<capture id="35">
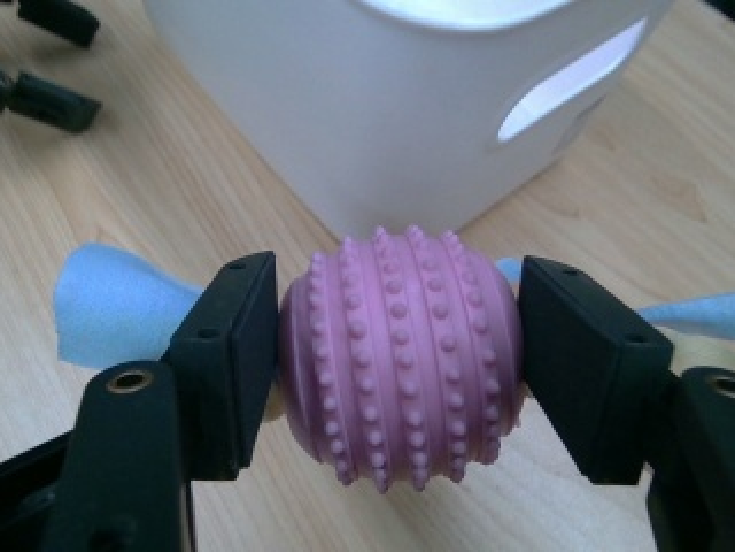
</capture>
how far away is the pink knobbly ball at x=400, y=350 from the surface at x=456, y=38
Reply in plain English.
Going straight from the surface at x=456, y=38 to the pink knobbly ball at x=400, y=350 covers 8.6 cm.
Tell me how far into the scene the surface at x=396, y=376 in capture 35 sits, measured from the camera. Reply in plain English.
The camera's distance to the surface at x=396, y=376 in capture 35 comes out to 8.5 cm.
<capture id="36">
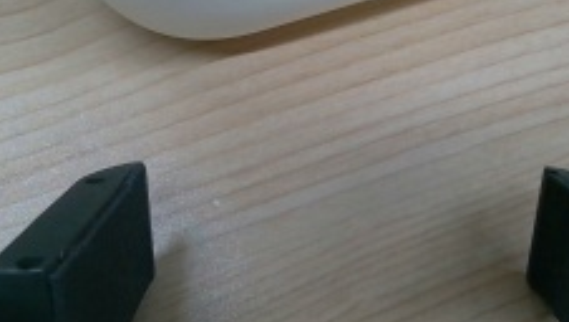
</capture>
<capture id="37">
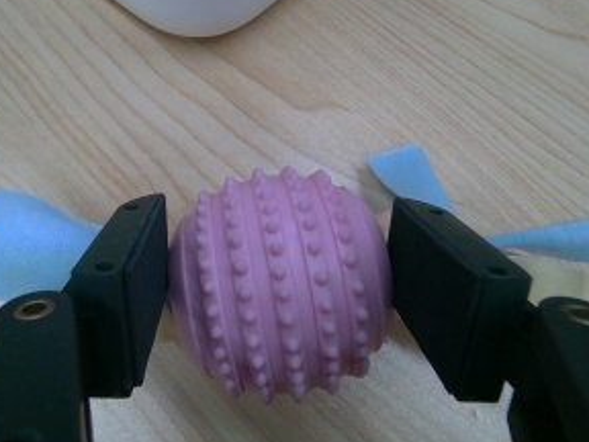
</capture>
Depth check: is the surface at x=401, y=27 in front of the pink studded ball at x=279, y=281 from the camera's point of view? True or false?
False.
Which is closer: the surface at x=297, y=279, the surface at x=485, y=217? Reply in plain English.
Between the surface at x=297, y=279 and the surface at x=485, y=217, the one more in the foreground is the surface at x=297, y=279.
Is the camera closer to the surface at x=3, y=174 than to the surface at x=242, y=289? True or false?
False.
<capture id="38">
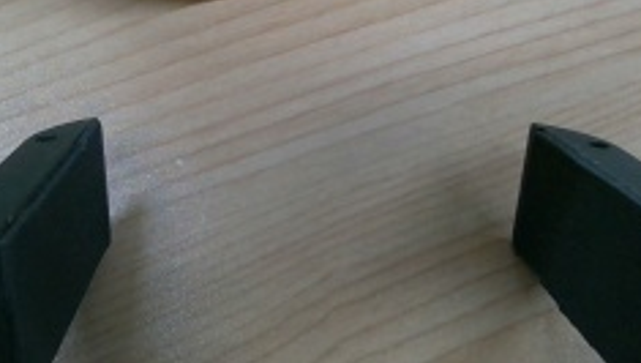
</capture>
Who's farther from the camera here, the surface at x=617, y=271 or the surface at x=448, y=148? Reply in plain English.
Of the surface at x=617, y=271 and the surface at x=448, y=148, the more distant from the viewpoint is the surface at x=448, y=148.
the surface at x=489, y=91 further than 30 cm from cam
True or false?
False.
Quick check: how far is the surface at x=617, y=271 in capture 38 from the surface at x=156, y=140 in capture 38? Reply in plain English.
The distance from the surface at x=617, y=271 in capture 38 to the surface at x=156, y=140 in capture 38 is 7.9 cm.
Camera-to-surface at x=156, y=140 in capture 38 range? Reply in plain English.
The photo places the surface at x=156, y=140 in capture 38 at a depth of 11.3 cm.
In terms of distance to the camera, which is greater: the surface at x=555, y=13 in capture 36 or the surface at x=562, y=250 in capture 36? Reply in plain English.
Between the surface at x=555, y=13 in capture 36 and the surface at x=562, y=250 in capture 36, the object deeper in the scene is the surface at x=555, y=13 in capture 36.
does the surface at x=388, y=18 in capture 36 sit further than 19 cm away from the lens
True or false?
False.
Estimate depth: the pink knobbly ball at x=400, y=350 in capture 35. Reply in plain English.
The camera is separated from the pink knobbly ball at x=400, y=350 in capture 35 by 8.5 cm.
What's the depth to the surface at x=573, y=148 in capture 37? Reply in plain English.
The distance between the lens and the surface at x=573, y=148 in capture 37 is 17.6 cm.
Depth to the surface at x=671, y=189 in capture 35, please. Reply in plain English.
From where the picture was taken, the surface at x=671, y=189 in capture 35 is about 30.1 cm away.
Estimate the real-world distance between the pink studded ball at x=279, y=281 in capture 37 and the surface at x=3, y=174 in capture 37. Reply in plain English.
In the real scene, the pink studded ball at x=279, y=281 in capture 37 and the surface at x=3, y=174 in capture 37 are separated by 11.5 cm, point to point.
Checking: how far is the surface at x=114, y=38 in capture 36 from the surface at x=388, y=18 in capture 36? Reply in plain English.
The distance from the surface at x=114, y=38 in capture 36 to the surface at x=388, y=18 in capture 36 is 6.8 cm.
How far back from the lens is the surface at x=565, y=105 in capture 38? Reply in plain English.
The camera sees the surface at x=565, y=105 in capture 38 at a depth of 12.6 cm.
